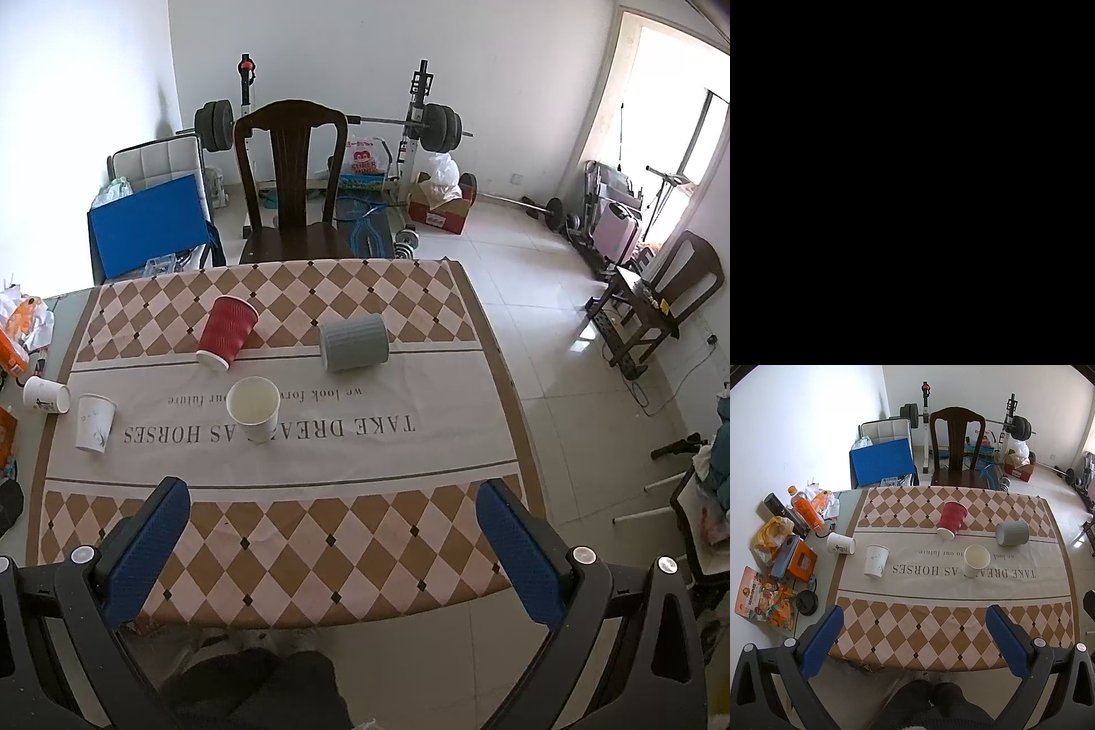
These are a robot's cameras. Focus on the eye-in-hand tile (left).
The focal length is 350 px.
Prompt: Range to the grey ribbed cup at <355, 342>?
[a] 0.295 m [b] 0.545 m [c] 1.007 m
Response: b

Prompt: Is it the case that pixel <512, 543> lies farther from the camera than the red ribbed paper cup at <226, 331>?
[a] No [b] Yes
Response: a

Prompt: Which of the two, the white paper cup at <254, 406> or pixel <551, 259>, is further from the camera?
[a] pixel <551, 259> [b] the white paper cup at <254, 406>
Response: a

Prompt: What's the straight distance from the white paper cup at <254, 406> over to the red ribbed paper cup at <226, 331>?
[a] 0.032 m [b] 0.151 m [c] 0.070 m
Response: b

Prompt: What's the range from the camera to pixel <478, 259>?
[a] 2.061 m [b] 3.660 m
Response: a

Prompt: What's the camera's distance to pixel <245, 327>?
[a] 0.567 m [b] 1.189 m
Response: a

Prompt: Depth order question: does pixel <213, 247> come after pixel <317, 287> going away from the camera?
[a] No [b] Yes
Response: b

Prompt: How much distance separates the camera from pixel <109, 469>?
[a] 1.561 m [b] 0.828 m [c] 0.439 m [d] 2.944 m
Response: c

